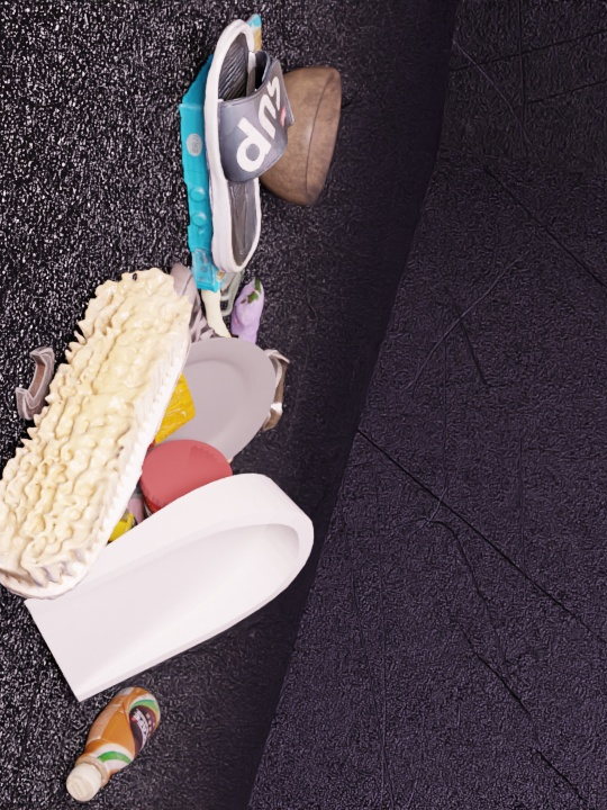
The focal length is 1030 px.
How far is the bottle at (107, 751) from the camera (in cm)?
110.7
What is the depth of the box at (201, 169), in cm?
105.2
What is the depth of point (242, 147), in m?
0.928
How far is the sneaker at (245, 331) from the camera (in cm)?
103.3
